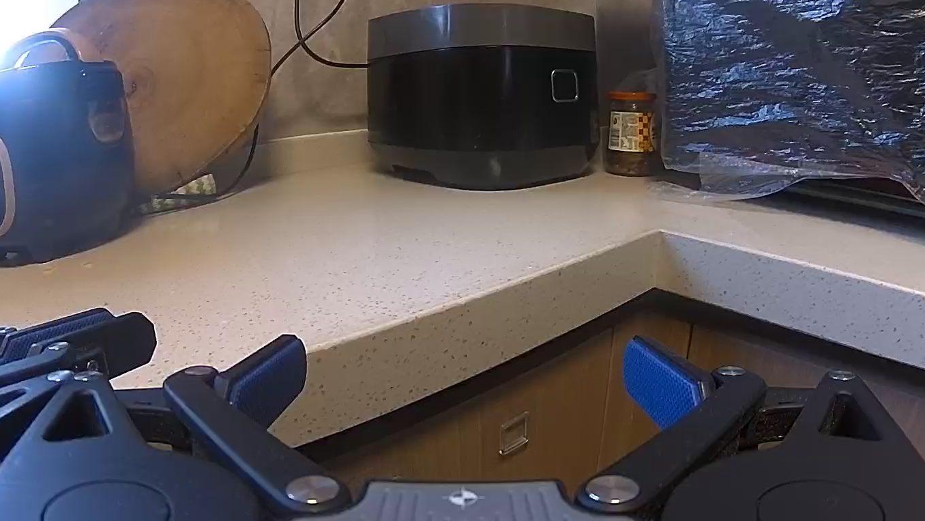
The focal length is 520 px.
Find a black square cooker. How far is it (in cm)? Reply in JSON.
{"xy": [482, 93], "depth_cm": 57.2}
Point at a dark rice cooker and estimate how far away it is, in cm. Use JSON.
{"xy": [41, 160], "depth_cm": 34.1}
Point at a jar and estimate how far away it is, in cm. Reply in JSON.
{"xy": [629, 132], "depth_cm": 65.5}
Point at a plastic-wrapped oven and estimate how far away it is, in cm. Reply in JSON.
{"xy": [833, 77], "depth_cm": 37.5}
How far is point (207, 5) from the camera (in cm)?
60.1
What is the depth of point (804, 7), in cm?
37.7
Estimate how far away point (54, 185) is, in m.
0.36
